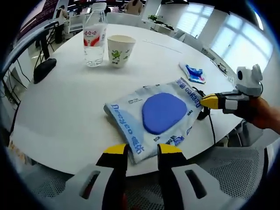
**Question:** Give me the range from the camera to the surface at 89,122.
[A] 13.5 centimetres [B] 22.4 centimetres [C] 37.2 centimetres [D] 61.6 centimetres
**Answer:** A

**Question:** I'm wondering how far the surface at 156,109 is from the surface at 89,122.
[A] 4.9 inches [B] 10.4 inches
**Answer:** A

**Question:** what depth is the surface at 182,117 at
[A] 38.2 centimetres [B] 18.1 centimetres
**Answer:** B

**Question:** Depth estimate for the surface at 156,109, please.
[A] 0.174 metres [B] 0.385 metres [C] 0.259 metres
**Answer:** A

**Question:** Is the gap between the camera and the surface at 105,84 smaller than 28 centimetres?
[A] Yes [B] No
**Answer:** A

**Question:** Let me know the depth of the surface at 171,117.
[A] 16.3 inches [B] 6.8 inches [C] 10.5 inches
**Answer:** B

